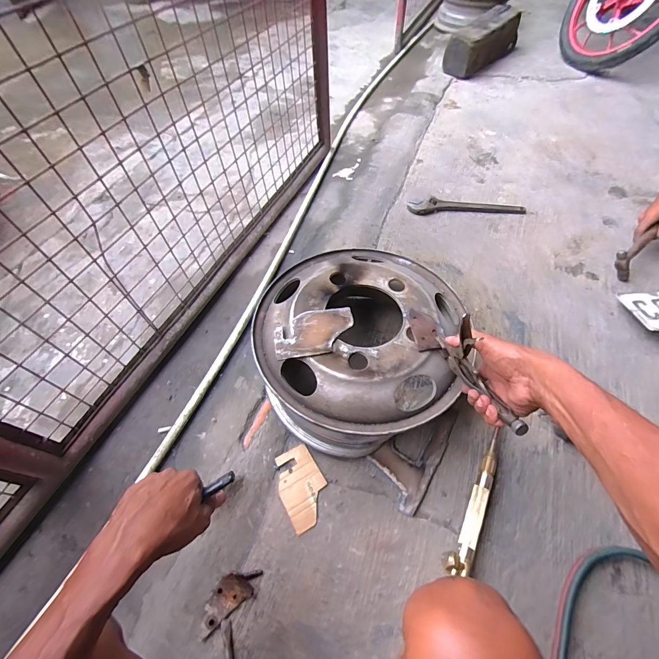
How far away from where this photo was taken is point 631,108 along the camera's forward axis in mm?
1529

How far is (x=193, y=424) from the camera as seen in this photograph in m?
0.745

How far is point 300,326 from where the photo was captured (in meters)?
0.613

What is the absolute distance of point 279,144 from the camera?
1061 millimetres

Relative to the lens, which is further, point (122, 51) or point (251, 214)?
point (251, 214)

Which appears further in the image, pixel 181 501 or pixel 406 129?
pixel 406 129

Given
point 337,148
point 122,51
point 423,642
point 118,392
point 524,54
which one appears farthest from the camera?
point 524,54

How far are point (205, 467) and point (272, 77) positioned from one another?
3.381ft

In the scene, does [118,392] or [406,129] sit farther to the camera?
[406,129]

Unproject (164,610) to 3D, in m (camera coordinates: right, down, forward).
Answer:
(-0.280, 0.477, 0.558)

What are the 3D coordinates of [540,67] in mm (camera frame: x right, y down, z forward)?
(1150, -1426, 1792)

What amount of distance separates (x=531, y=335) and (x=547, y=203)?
59.9cm

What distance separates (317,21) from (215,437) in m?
1.257

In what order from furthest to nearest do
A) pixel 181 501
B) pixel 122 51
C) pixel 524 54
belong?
pixel 524 54
pixel 122 51
pixel 181 501

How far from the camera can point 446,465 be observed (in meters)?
0.681

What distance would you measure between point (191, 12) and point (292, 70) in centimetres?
44.0

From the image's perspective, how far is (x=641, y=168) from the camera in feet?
4.102

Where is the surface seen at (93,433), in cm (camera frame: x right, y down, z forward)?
(-51.2, 22.6, 71.3)

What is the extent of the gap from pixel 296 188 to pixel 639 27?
6.309 ft

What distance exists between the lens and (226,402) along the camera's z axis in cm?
76.1

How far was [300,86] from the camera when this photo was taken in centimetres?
107.6

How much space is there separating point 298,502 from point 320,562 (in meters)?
0.107

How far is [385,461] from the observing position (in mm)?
683
